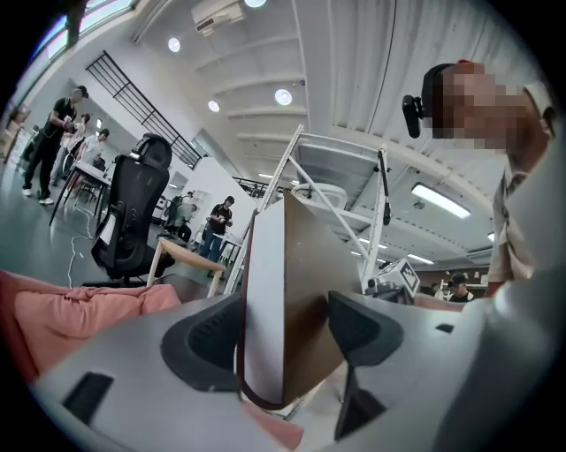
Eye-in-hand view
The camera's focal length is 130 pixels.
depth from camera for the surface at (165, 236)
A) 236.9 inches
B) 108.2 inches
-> B)
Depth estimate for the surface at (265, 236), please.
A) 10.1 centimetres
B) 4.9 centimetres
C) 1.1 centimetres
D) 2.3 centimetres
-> A)
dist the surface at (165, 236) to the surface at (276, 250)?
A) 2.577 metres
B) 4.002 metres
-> B)
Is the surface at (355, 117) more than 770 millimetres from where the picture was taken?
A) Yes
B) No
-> A)
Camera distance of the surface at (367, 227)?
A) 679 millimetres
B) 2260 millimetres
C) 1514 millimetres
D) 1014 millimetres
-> A)
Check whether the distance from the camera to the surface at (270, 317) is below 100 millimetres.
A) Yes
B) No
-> A)
